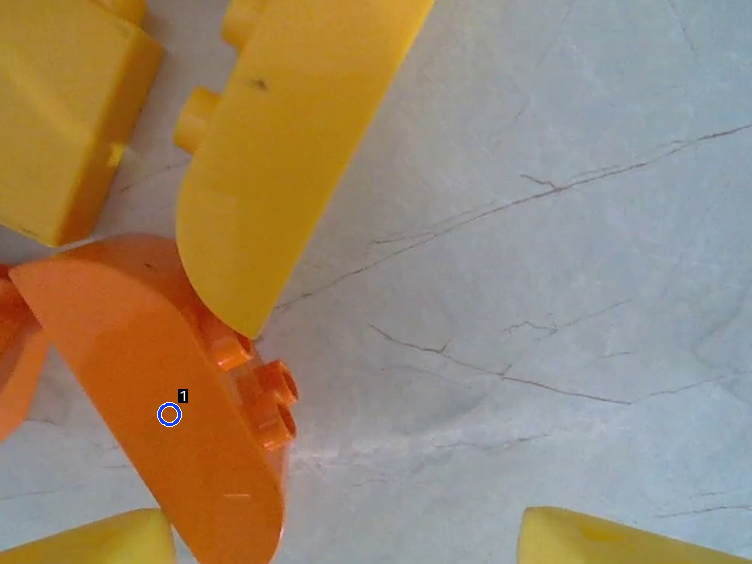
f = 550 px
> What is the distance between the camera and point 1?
0.080 metres
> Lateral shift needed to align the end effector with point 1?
0.026 metres left
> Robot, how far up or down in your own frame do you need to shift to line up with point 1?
0.026 metres up
